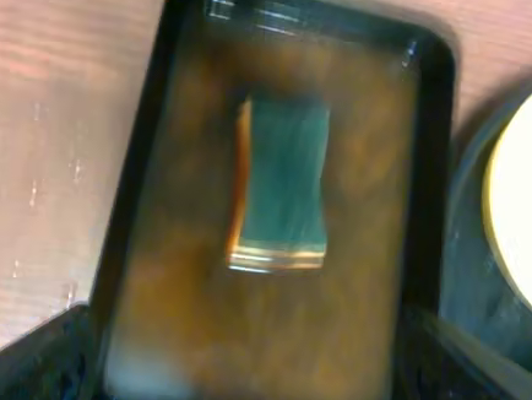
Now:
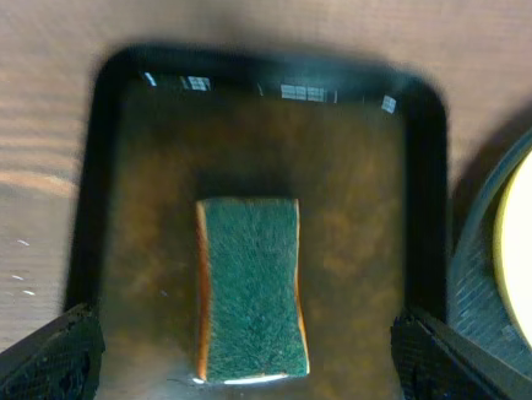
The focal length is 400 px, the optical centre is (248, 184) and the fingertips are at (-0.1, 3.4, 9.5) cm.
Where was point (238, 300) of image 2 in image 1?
[272, 185]
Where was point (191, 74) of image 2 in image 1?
[246, 3]
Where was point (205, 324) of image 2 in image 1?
[241, 202]
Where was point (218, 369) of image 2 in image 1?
[249, 237]
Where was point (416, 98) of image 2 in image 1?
[431, 53]
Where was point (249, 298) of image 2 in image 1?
[281, 184]
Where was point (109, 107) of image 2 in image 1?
[175, 19]
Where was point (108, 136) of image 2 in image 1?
[170, 43]
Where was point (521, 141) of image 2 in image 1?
[515, 96]
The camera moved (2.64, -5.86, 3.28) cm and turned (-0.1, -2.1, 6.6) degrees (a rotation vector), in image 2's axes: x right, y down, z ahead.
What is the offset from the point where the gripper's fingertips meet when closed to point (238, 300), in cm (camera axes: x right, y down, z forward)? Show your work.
Match in image 1: (272, 185)
Lens distortion: small
Without the rotation = (272, 185) rotated by (0.1, 2.1, -6.6) degrees = (287, 181)
Disparity in y = 181 - 300 = -119 px
Pixels from centre = 181 - 184 = -3 px
Depth = (focal length * move down - pixels from centre * move ahead) / disparity = (400 * (-5.86) - (-3) * 3.28) / (-119) = (-2344 - (-9.84)) / (-119) = -2334.16 / (-119) = 19.6 cm
Right of the camera = (x - centre x) * depth / focal length = (238 - 248) * 19.6 / 400 = -0.5 cm
Down from the camera = (y - centre y) * depth / focal length = (300 - 184) * 19.6 / 400 = 5.7 cm
From the fingertips = (right, down, depth) - fingertips = (-0.5, 5.7, 19.6) - (-0.1, 3.4, 9.5) = (-0.4, 2.3, 10.1) cm
Between the fingers? no
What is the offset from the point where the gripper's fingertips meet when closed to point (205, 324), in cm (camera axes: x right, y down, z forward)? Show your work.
Match in image 1: (241, 202)
Lens distortion: small
Without the rotation = (241, 202) rotated by (0.1, 2.1, -6.6) degrees = (258, 201)
Disparity in y = 201 - 324 = -123 px
Pixels from centre = 201 - 184 = 17 px
Depth = (focal length * move down - pixels from centre * move ahead) / disparity = (400 * (-5.86) - 17 * 3.28) / (-123) = (-2344 - 55.76) / (-123) = -2399.76 / (-123) = 19.5 cm
Right of the camera = (x - centre x) * depth / focal length = (205 - 248) * 19.5 / 400 = -2.1 cm
Down from the camera = (y - centre y) * depth / focal length = (324 - 184) * 19.5 / 400 = 6.8 cm
From the fingertips = (right, down, depth) - fingertips = (-2.1, 6.8, 19.5) - (-0.1, 3.4, 9.5) = (-2.0, 3.4, 10.0) cm
Between the fingers? no
